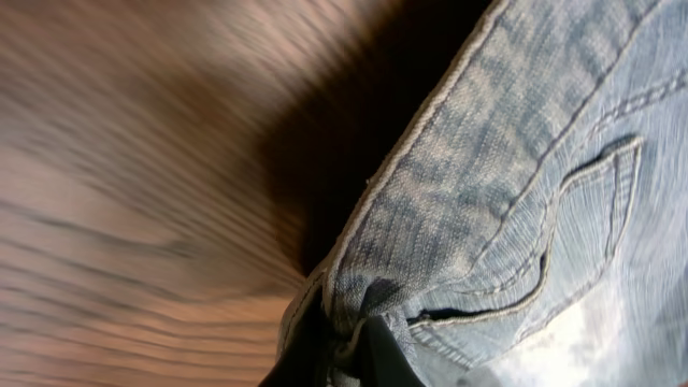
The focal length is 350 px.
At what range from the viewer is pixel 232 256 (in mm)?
118

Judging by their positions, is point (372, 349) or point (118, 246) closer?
point (372, 349)

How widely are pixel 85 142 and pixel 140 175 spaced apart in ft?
0.048

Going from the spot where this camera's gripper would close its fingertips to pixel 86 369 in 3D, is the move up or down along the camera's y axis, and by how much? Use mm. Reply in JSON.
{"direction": "down", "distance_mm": 27}

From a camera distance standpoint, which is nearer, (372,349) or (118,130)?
(372,349)

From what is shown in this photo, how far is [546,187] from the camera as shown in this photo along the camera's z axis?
0.154 metres

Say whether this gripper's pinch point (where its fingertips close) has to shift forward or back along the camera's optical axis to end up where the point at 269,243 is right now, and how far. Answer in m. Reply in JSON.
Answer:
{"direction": "forward", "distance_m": 0.026}

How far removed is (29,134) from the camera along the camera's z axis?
81 millimetres

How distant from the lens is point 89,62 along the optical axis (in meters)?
0.078

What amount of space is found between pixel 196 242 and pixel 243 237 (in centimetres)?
1.5

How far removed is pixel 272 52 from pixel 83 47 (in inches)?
1.64

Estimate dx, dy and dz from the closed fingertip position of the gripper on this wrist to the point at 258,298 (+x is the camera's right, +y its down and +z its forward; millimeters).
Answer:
(-32, 6, 37)

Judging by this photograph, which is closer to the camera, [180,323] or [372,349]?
[372,349]

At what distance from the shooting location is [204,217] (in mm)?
107

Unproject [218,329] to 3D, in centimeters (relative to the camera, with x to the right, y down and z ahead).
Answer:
(-4.8, 5.2, 13.3)

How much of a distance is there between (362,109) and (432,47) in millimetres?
28

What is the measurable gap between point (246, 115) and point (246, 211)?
0.031 metres

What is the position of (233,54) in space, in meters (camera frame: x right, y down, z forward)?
(-0.028, -0.035, 0.088)

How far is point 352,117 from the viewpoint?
10.9 cm

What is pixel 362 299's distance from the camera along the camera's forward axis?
0.104m

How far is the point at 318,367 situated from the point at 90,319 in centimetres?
9.2

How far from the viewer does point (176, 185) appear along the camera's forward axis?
0.099 m

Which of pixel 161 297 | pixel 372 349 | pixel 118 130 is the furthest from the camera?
pixel 161 297

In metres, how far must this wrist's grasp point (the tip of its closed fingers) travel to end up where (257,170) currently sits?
0.049

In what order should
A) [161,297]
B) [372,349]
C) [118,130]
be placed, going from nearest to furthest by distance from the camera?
[372,349], [118,130], [161,297]

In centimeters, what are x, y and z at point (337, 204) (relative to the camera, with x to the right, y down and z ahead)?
(-0.3, 0.4, 12.3)

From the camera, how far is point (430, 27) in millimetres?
103
